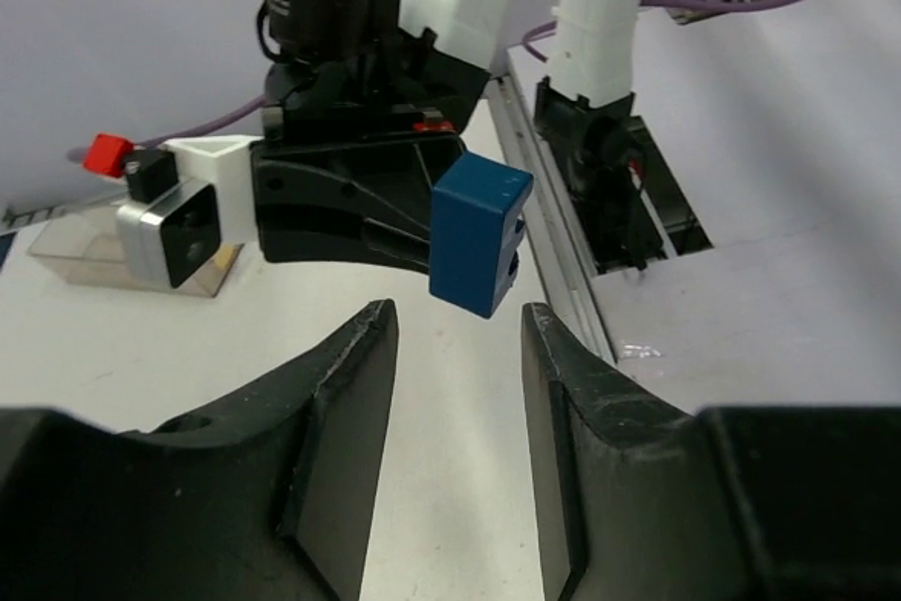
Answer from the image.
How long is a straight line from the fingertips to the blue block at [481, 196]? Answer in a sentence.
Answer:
Distance is 7.9 centimetres.
